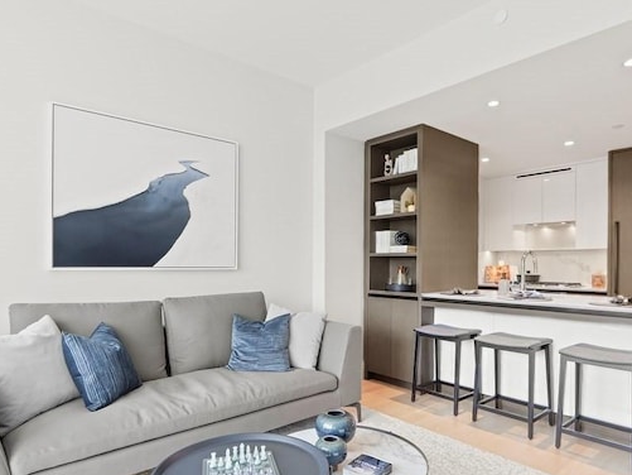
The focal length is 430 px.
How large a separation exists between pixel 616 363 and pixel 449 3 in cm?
240

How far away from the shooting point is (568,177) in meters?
5.27

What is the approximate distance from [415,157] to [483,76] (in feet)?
3.81

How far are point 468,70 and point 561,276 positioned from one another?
4089mm

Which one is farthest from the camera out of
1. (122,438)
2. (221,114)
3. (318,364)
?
(221,114)

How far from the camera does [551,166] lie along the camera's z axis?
5.43 meters

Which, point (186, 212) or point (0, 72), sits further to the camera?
point (186, 212)

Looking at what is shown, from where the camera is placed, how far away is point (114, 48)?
118 inches

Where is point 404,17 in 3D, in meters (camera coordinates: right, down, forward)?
(0.60, -1.47, 2.95)

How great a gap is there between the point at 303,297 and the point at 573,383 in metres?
2.25

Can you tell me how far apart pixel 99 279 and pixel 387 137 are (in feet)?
9.08

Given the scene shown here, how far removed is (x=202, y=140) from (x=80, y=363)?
186cm

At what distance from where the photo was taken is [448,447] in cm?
254

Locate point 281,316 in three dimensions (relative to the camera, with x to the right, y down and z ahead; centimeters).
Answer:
(-24, 57, 307)

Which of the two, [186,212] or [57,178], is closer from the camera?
[57,178]

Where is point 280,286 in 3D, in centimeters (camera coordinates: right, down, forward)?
(-31, 44, 380)

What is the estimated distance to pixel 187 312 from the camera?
2892 millimetres

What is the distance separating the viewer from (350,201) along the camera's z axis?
4192 mm

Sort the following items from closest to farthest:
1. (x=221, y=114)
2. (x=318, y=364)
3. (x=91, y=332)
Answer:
(x=91, y=332)
(x=318, y=364)
(x=221, y=114)

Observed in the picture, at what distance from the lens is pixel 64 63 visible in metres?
2.80

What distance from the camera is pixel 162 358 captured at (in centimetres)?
273

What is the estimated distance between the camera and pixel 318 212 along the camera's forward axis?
4.01 meters
